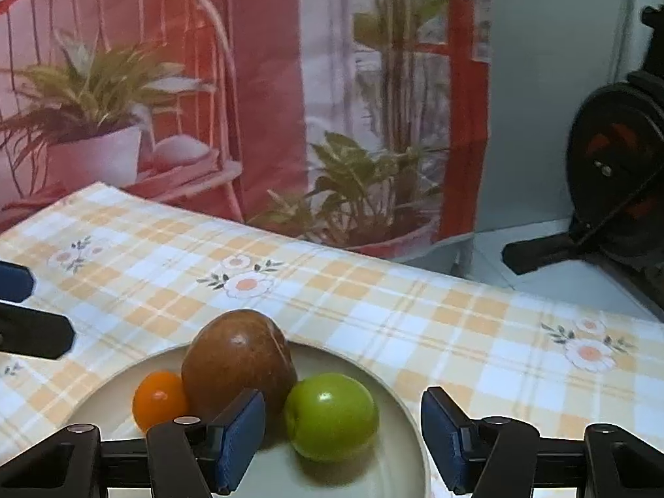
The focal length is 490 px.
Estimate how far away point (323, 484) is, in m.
0.231
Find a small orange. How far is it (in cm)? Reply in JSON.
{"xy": [160, 400], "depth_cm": 24.3}
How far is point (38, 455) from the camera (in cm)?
7.2
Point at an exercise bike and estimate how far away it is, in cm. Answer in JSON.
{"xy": [646, 134], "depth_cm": 94.6}
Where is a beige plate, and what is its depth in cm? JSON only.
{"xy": [378, 491], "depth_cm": 22.4}
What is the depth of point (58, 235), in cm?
48.4
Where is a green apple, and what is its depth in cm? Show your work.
Position in the image: (331, 412)
Edges: (286, 428), (375, 406)
Size in pixels = √((375 - 286)² + (428 - 406)²) = 92 px
True size ≈ 4.5 cm
Distance from the camera = focal length × true size / size in pixels = 490 × 4.5 / 92 = 24.0 cm
